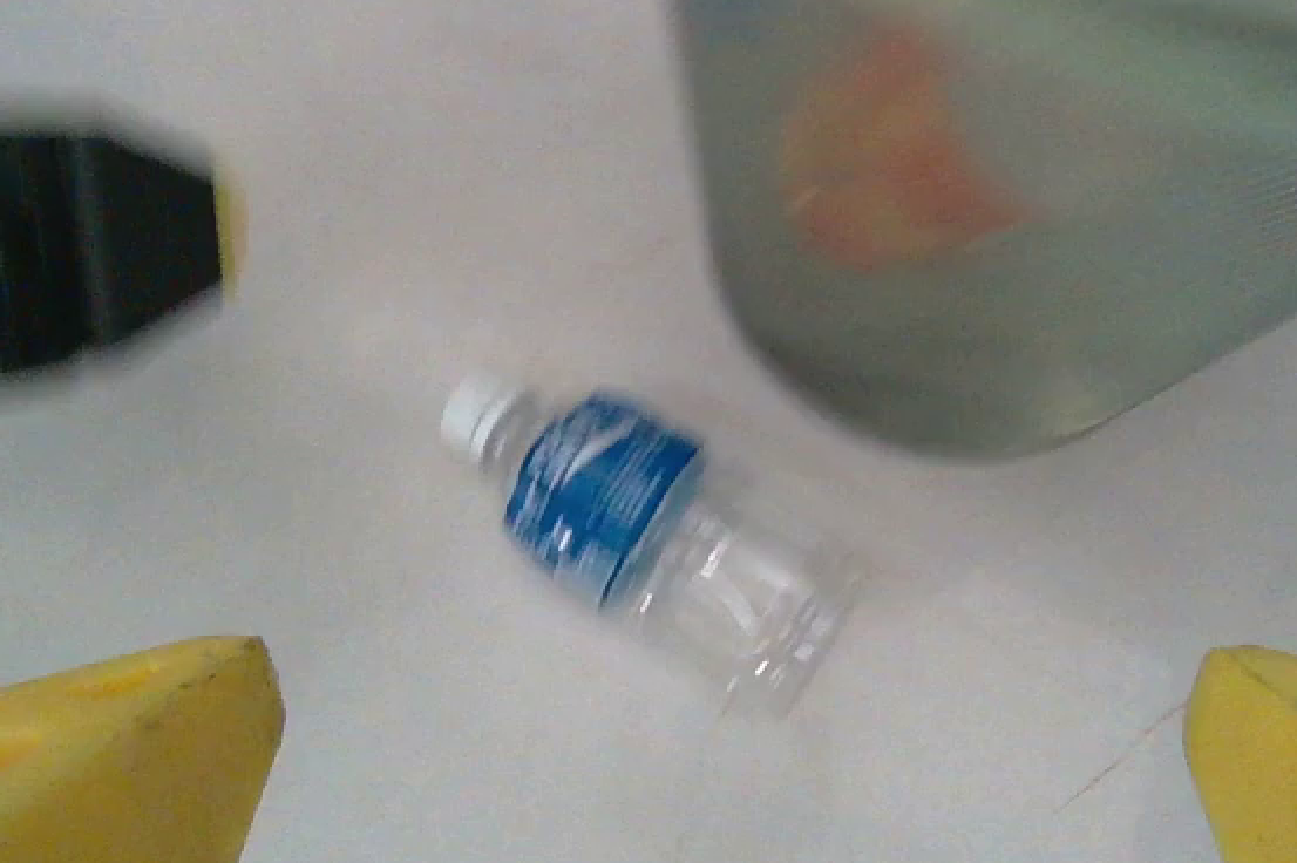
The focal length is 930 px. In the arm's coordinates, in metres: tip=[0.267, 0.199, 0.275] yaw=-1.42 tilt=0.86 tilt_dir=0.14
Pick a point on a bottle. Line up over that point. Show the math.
Bottle: at (641, 542)
Where the gripper would land: (715, 722)
Error right in the picture ≈ -0.025 m
Error up in the picture ≈ 0.054 m
Picture right, in the arm's axes = (cos(yaw), sin(yaw)) = (cos(-1.42), sin(-1.42)) = (0.150, -0.989)
Picture up, in the arm's axes = (-sin(yaw), cos(yaw)) = (0.989, 0.150)
Move = error right × picture right + error up × picture up = -0.025 × (0.150, -0.989) + 0.054 × (0.989, 0.150) = (0.050, 0.033) m
Target = tip + move = (0.267, 0.199) + (0.050, 0.033) = (0.317, 0.232) m
Length of the move = √(0.050² + 0.033²) = 0.060 m
Lined up before moving (within 0.02 m)? 0.060 ≥ 0.02, so no
